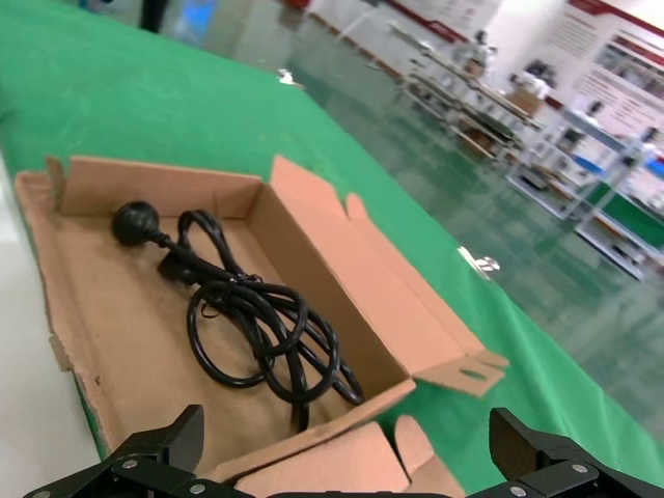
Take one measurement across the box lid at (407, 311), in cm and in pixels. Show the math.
Physical span: about 30.9 cm
Opposite edges: (274, 164), (482, 394)
Apparent span = sqrt((482 - 274)^2 + (394 - 164)^2) = 310 px
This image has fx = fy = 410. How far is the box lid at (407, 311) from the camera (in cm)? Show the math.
Distance from the camera = focal length * physical span / apparent span = 410 * 30.9 / 310 = 40.9 cm
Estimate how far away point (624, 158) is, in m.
4.56
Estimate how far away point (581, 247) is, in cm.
453.5
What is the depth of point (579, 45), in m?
5.13
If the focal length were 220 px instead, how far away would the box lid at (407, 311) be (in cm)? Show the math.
Distance from the camera = focal length * physical span / apparent span = 220 * 30.9 / 310 = 21.9 cm
